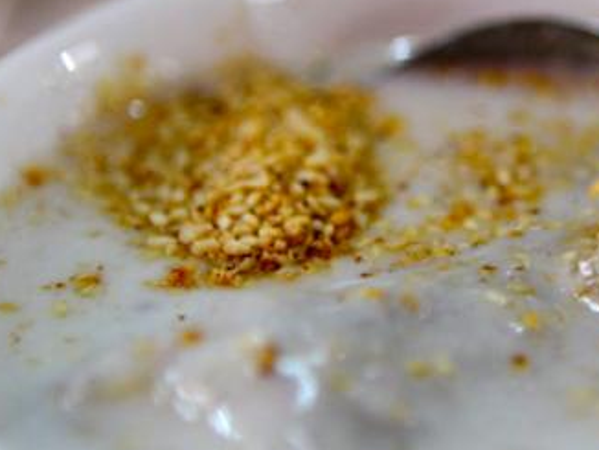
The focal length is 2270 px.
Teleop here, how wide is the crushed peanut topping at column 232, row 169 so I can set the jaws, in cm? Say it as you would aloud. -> Three centimetres.
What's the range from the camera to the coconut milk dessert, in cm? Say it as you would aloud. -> Twenty-one centimetres.
